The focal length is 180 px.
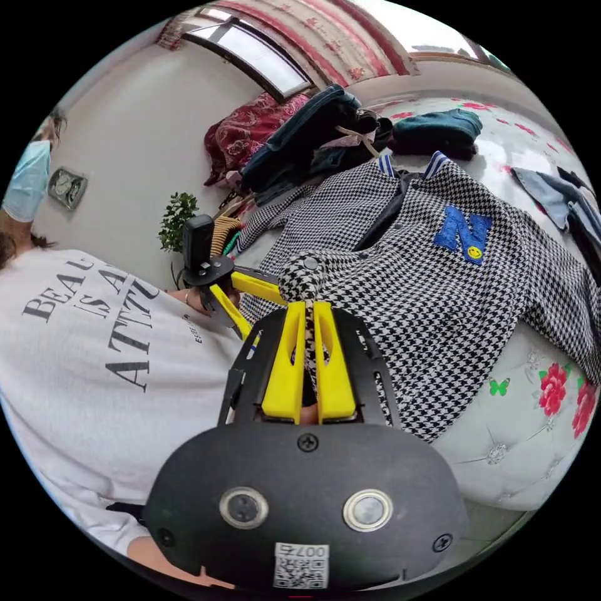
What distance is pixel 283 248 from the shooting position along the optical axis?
0.491 metres

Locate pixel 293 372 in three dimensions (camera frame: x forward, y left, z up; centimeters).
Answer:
(7.3, 0.4, -2.8)

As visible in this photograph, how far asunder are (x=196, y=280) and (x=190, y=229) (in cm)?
7.0

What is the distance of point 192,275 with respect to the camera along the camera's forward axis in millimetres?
226

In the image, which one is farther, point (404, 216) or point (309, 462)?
point (404, 216)

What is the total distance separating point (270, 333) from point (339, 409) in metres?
0.052

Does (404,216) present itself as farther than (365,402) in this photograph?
Yes

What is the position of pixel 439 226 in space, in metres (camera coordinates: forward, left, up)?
(0.238, -0.243, 0.145)

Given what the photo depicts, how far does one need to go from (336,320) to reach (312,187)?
0.642 m

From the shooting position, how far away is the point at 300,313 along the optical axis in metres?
0.108

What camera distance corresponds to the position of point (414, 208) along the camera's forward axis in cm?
28.0

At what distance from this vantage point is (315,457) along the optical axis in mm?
40

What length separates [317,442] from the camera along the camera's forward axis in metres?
0.044

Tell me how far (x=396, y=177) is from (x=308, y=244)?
303 millimetres

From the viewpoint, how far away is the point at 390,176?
0.353 metres

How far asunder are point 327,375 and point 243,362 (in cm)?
3.9

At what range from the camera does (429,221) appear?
0.835 feet

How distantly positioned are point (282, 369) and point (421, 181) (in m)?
0.460

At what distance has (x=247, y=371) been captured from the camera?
0.241ft

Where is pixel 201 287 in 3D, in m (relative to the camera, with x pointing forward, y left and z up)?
(0.215, 0.138, 0.027)

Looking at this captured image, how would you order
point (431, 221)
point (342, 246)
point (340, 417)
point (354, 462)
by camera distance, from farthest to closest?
point (342, 246), point (431, 221), point (340, 417), point (354, 462)

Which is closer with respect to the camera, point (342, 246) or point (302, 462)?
point (302, 462)

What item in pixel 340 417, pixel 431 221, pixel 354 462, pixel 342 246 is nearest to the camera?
pixel 354 462
